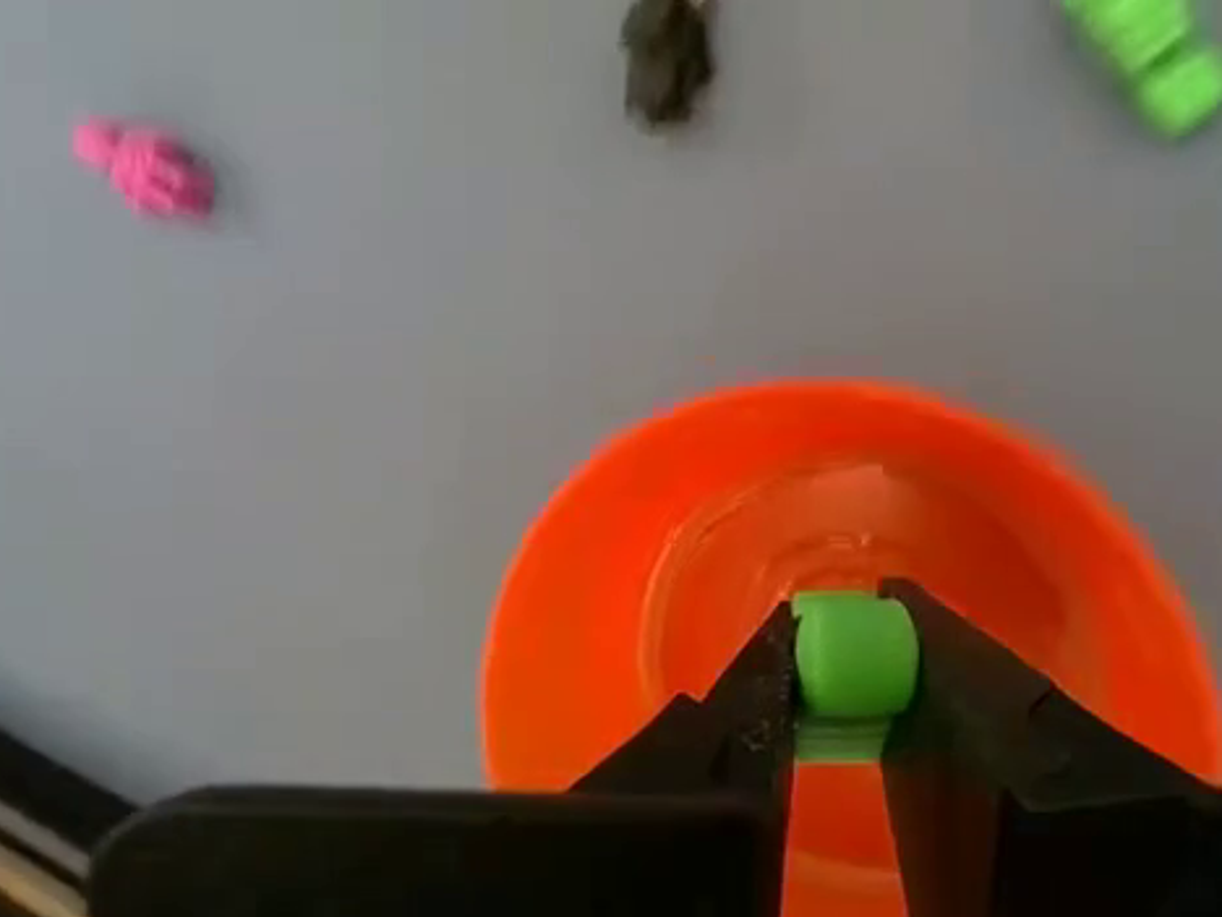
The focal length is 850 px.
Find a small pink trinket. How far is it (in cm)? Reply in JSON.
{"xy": [160, 178], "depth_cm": 20.8}
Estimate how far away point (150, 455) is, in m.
0.23
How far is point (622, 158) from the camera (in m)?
0.18
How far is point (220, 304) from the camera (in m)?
0.22
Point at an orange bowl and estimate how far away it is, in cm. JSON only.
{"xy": [795, 484], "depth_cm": 16.1}
